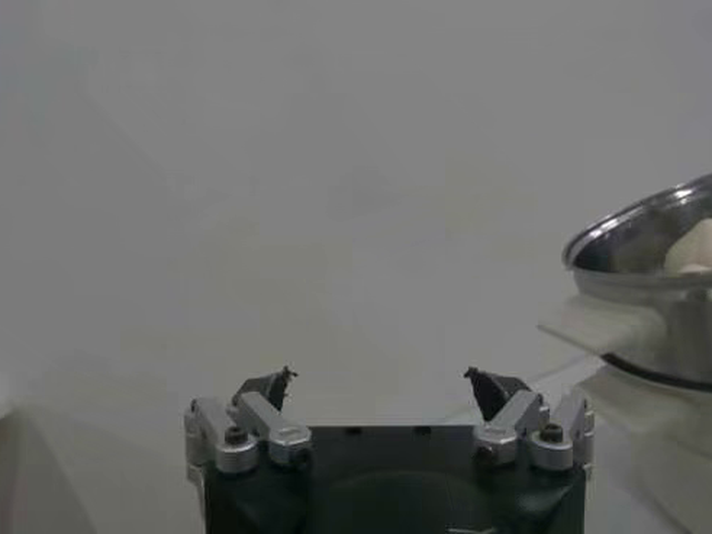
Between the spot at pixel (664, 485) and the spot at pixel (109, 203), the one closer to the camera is the spot at pixel (664, 485).
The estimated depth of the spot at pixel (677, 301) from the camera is 26.7 centimetres.
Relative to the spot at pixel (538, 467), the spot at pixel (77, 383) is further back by 48.0 centimetres.
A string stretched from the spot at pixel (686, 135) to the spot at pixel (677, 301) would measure 52.4 centimetres.
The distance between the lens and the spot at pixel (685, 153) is 66.5 centimetres.
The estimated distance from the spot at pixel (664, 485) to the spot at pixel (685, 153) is 49.9 centimetres.
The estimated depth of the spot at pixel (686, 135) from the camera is 66.1 centimetres.
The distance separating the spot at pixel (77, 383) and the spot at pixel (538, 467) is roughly 65.1 centimetres.
